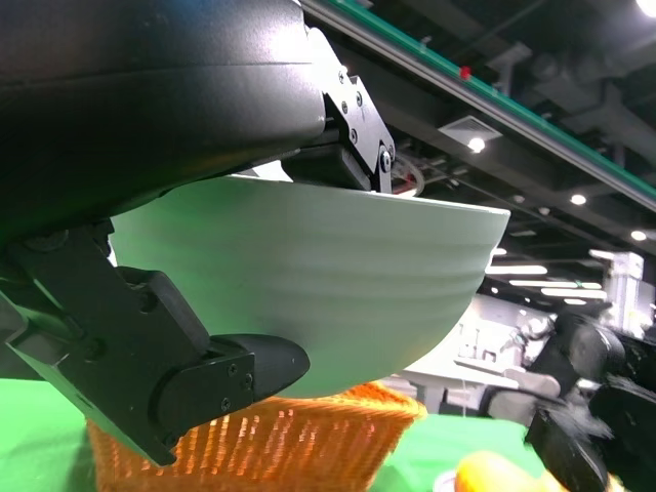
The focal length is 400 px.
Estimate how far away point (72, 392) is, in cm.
6.9
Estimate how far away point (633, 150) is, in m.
3.84
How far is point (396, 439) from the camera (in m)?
0.35
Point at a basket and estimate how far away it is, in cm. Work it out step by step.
Location: (267, 442)
Edge pixels: (96, 475), (403, 432)
Apparent size = √((403 − 96)² + (475 − 432)²) = 310 px
True size ≈ 23.7 cm
Depth = focal length × true size / apparent size = 400 × 23.7 / 310 = 30.6 cm
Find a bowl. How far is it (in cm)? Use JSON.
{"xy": [338, 277], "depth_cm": 11.2}
